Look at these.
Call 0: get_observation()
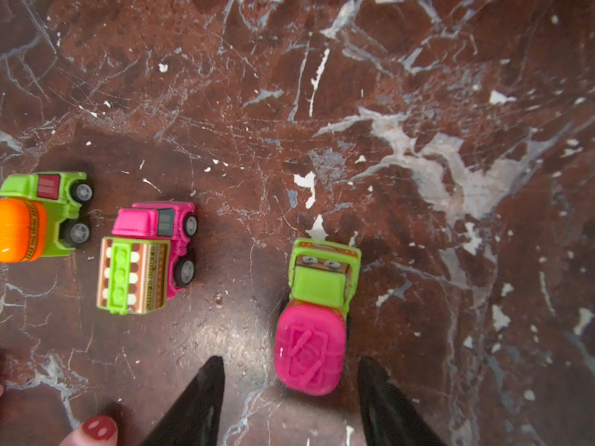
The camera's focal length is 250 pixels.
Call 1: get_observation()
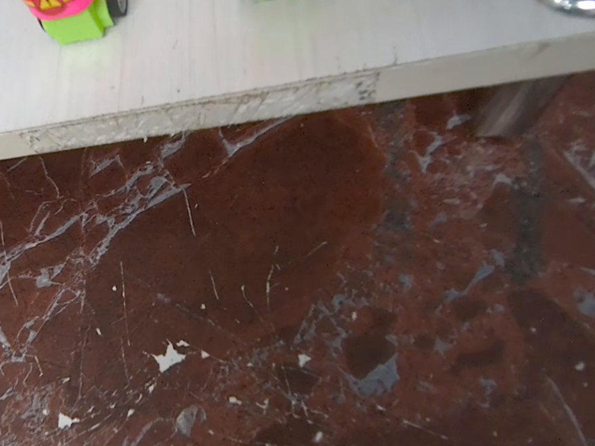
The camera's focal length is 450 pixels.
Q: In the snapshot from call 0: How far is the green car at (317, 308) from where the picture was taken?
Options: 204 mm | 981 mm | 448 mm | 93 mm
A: 93 mm
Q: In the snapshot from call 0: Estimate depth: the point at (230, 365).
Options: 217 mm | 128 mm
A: 128 mm
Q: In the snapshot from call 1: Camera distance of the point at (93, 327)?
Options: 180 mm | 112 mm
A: 180 mm
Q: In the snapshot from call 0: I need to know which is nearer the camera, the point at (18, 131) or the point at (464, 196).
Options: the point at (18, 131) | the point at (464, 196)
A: the point at (464, 196)
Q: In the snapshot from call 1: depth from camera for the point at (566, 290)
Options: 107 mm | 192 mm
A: 192 mm
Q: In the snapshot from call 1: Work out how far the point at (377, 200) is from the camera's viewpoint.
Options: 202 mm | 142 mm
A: 202 mm
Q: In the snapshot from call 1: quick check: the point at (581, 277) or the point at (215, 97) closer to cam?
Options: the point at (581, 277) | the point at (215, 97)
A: the point at (215, 97)
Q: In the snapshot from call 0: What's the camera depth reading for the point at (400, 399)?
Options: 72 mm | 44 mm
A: 72 mm
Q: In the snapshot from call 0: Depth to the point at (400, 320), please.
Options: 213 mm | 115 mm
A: 115 mm
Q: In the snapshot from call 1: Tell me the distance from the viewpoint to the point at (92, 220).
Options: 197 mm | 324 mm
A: 197 mm
